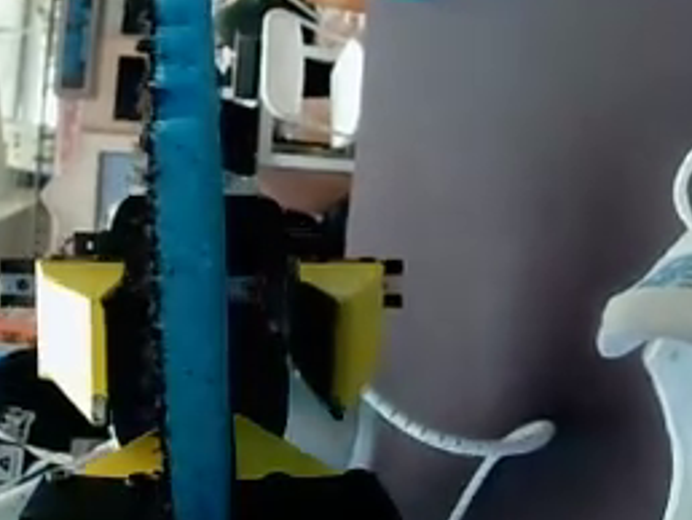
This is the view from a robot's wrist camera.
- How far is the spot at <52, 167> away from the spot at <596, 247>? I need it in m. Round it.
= 7.7
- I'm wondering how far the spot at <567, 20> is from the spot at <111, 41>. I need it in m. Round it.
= 7.1
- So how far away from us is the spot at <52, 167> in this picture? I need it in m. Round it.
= 6.8
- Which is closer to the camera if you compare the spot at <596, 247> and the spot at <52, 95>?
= spot at <596, 247>
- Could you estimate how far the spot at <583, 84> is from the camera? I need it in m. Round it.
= 0.4
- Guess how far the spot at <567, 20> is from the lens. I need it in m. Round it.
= 0.4
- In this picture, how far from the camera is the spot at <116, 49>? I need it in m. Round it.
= 6.3
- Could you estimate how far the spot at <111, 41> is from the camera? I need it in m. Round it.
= 6.3
